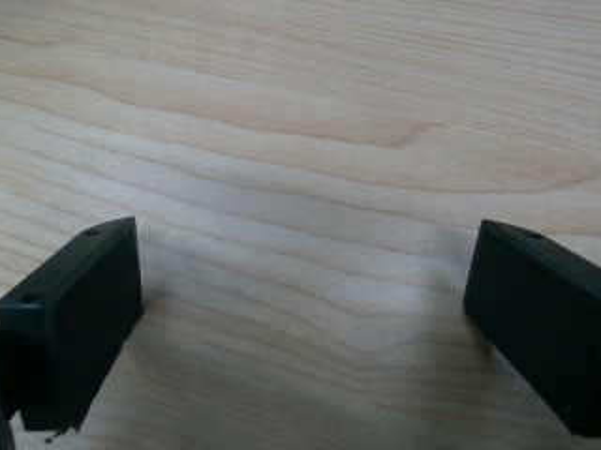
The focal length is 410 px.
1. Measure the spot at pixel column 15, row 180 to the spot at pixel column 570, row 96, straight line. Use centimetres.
17.6 centimetres
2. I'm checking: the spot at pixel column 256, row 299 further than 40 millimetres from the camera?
Yes
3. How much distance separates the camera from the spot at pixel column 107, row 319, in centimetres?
It's 7.2 centimetres away.
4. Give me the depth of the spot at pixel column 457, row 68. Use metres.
That's 0.145 metres.
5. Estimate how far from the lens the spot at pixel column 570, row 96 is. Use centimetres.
About 14.1 centimetres from the camera.
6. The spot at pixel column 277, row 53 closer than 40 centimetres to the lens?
Yes
